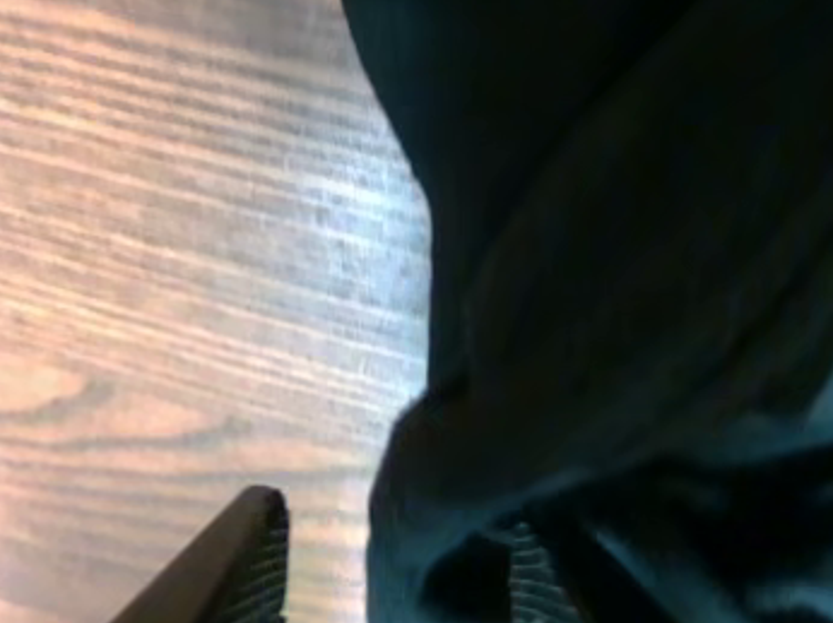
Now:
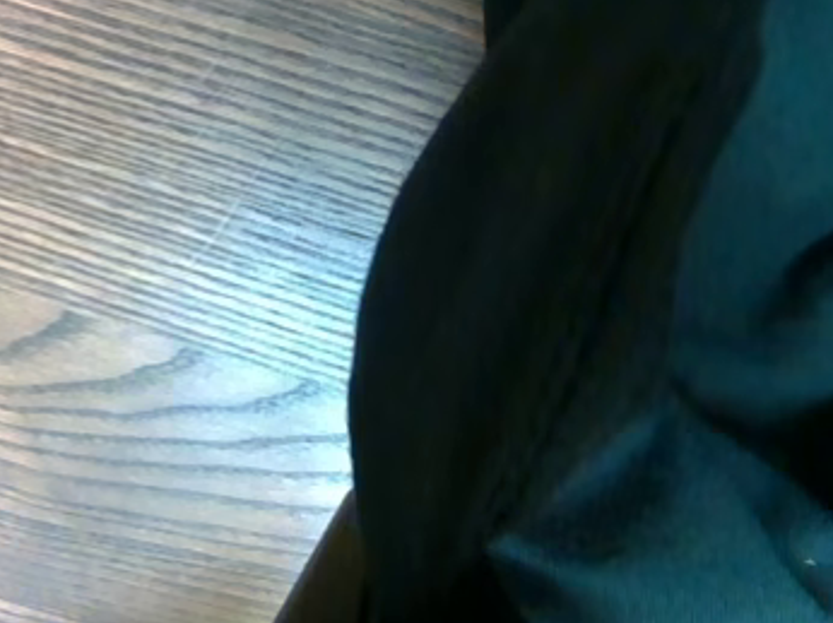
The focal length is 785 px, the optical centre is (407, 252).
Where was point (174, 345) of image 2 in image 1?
[80, 378]
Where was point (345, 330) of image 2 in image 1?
[258, 364]
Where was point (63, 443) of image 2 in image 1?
[4, 470]
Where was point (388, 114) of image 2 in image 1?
[246, 110]
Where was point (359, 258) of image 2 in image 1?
[252, 285]
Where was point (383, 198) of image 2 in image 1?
[266, 213]
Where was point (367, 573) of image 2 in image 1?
on the gripper
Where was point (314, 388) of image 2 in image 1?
[241, 425]
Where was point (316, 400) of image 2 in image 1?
[248, 437]
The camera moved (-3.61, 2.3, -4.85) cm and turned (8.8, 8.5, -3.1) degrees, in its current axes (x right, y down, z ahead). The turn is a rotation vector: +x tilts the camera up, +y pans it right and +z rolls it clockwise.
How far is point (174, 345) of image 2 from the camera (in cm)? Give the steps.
Same point in image 1: (80, 378)
Lens distortion: small
Without the rotation = (80, 378) rotated by (-8.8, -8.5, 3.1) degrees = (-94, 498)
Disparity in x = -94 - 174 = -268 px
Pixels from centre = -94 - 407 = -501 px
Depth = (focal length × move right - pixels from centre × move ahead) / disparity = (785 × (-3.61) - (-501) × (-4.85)) / (-268) = (-2833.85 - 2429.85) / (-268) = -5263.7 / (-268) = 19.6 cm
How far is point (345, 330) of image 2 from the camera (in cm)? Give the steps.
Same point in image 1: (258, 364)
Lens distortion: small
Without the rotation = (258, 364) rotated by (-8.8, -8.5, 3.1) degrees = (115, 486)
Disparity in x = 115 - 345 = -230 px
Pixels from centre = 115 - 407 = -292 px
Depth = (focal length × move right - pixels from centre × move ahead) / disparity = (785 × (-3.61) - (-292) × (-4.85)) / (-230) = (-2833.85 - 1416.2) / (-230) = -4250.05 / (-230) = 18.5 cm
